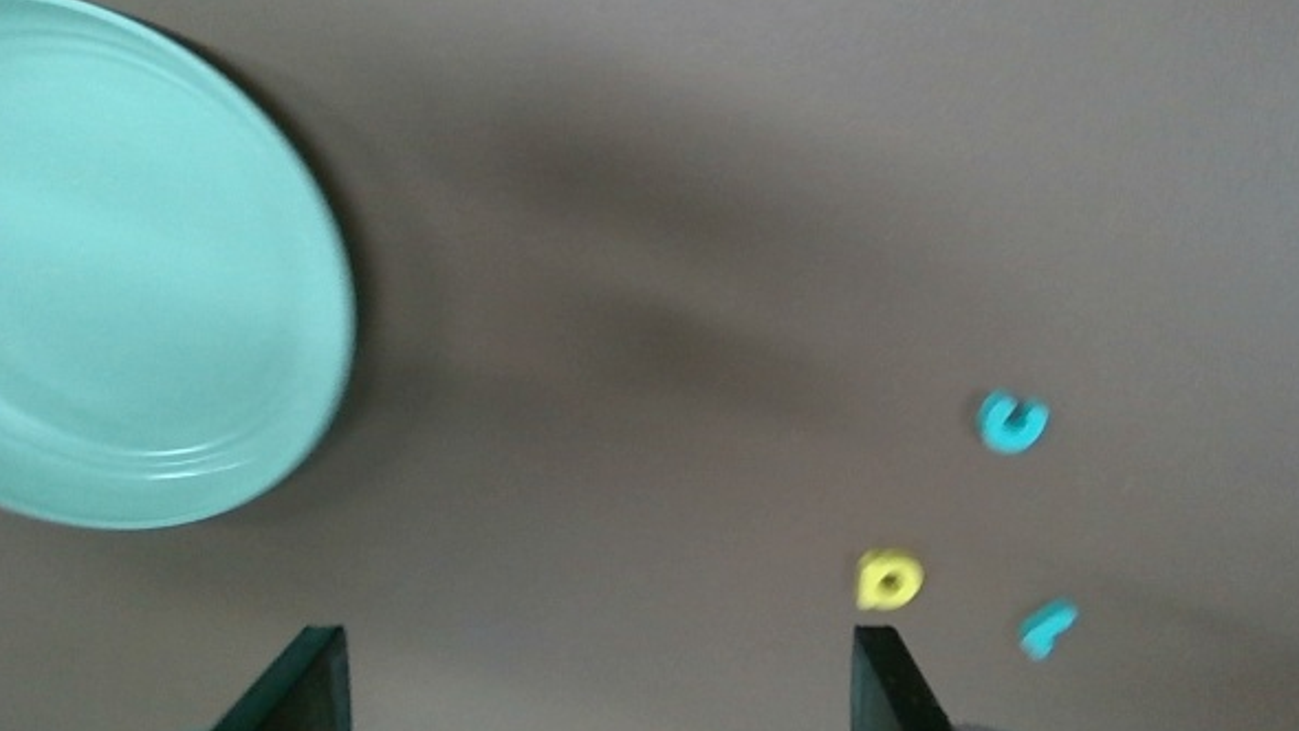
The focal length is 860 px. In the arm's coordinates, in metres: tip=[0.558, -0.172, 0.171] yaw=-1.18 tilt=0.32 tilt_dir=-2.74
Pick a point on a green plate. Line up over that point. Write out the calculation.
Green plate: pixel (122, 256)
Spot straight below the gripper: (626, 296)
Offset right in the image ≈ -0.188 m
Offset up in the image ≈ 0.022 m
Image right, in the arm's axes = (cos(yaw), sin(yaw)) = (cos(-1.18), sin(-1.18)) = (0.381, -0.925)
Image up, in the arm's axes = (-sin(yaw), cos(yaw)) = (0.925, 0.381)
Move = offset right × image right + offset up × image up = -0.188 × (0.381, -0.925) + 0.022 × (0.925, 0.381) = (-0.051, 0.182) m
Target = tip + move = (0.558, -0.172) + (-0.051, 0.182) = (0.507, 0.010) m
Length of the move = √((-0.051)² + 0.182²) = 0.189 m
Already lined up (within 0.02 m)? 0.189 ≥ 0.02, so no
